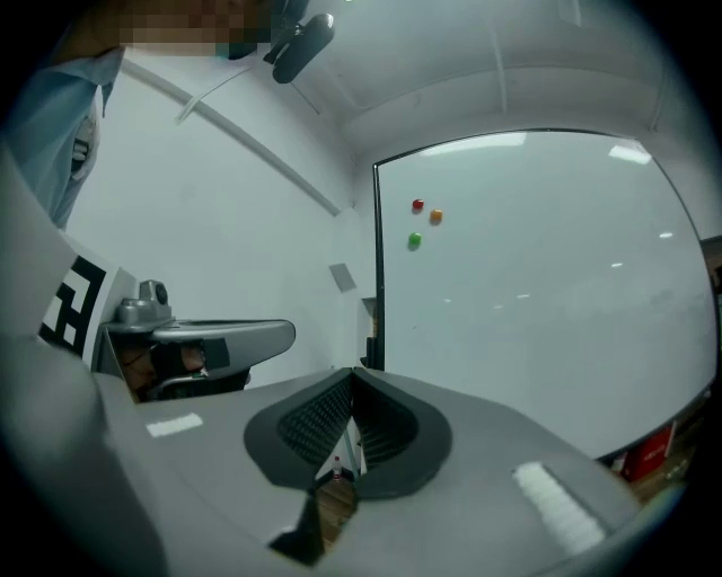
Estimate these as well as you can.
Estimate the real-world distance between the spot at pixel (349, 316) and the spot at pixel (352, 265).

367 millimeters

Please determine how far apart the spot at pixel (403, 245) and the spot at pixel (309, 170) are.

1144 millimeters

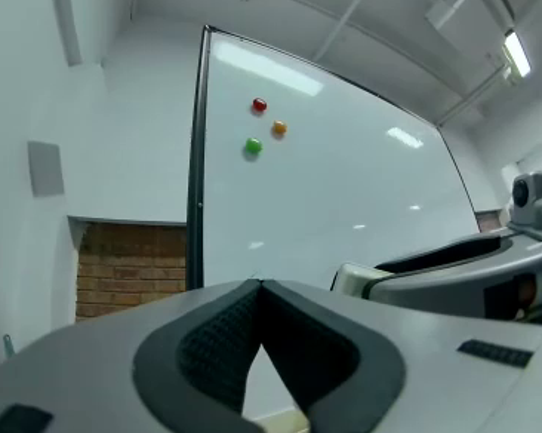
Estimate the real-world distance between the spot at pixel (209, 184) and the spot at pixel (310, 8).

2037 millimeters

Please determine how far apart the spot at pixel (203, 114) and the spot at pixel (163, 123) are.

908 millimeters

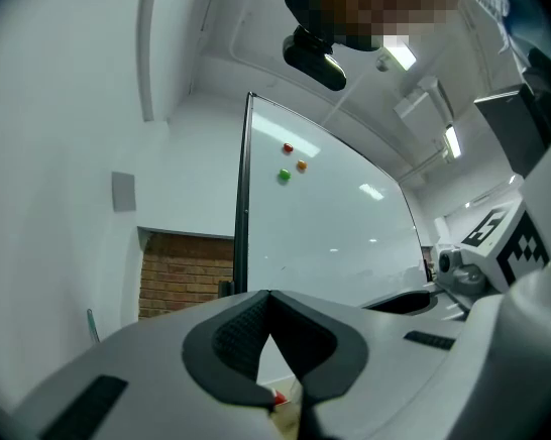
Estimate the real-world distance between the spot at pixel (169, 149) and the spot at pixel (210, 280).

1004 millimeters

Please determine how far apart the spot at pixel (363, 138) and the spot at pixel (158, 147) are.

2759 millimeters

